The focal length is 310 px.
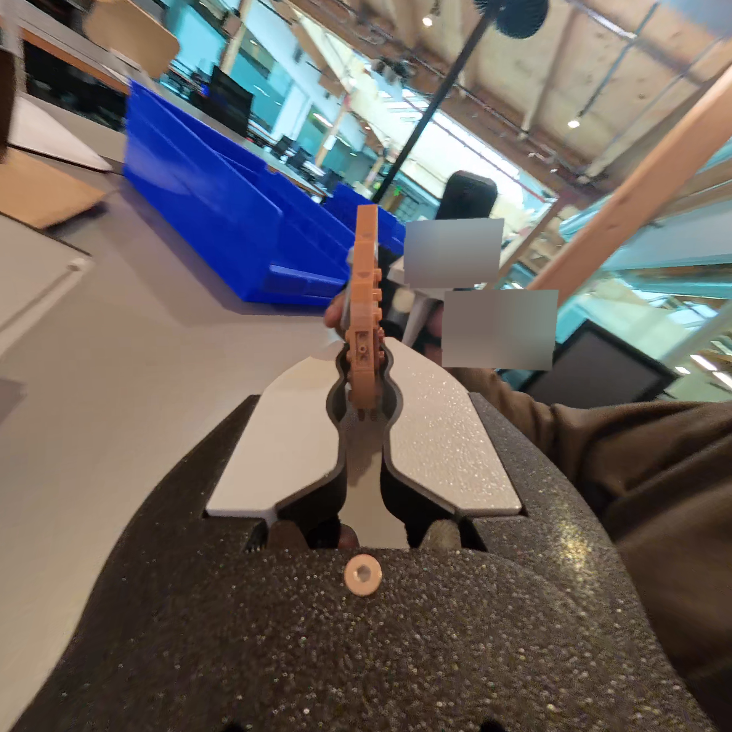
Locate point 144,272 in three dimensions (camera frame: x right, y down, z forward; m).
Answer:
(-0.191, -0.081, 0.264)

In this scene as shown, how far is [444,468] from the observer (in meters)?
0.072

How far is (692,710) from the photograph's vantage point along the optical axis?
0.133 feet

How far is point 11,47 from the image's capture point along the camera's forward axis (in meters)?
0.329

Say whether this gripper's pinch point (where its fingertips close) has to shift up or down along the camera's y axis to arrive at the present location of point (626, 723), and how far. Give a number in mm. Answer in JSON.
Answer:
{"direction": "down", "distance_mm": 52}

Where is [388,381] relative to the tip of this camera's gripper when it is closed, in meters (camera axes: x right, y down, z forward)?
(0.008, 0.015, -0.043)

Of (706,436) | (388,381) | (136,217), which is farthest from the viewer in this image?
(136,217)

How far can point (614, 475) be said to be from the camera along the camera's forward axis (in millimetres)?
315

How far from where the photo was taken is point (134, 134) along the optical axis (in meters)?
0.362

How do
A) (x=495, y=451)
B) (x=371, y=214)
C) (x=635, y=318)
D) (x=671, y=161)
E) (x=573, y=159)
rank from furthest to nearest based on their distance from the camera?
(x=573, y=159)
(x=635, y=318)
(x=671, y=161)
(x=371, y=214)
(x=495, y=451)

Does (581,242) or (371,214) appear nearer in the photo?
(371,214)

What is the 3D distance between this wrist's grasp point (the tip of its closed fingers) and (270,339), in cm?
18.4

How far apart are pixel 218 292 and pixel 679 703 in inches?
13.78

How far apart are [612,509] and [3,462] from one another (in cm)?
42.7

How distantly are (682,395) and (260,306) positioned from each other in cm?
560.0

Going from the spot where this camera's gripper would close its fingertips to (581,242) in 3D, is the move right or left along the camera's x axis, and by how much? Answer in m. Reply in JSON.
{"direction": "right", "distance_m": 1.071}

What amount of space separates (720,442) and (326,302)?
422 millimetres

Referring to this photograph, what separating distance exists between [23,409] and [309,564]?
0.167m

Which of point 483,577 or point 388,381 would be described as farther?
point 388,381

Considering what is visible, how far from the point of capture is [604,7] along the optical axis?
8.934 feet

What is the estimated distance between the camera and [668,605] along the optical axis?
207 mm

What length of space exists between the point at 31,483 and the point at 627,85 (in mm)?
5248

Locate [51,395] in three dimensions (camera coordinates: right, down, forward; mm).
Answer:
(-151, 14, 148)

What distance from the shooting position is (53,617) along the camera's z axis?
9.8cm

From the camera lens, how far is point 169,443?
163 millimetres

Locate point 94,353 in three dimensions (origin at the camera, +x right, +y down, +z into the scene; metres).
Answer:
(-0.157, -0.007, 0.178)

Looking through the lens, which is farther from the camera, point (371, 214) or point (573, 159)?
point (573, 159)
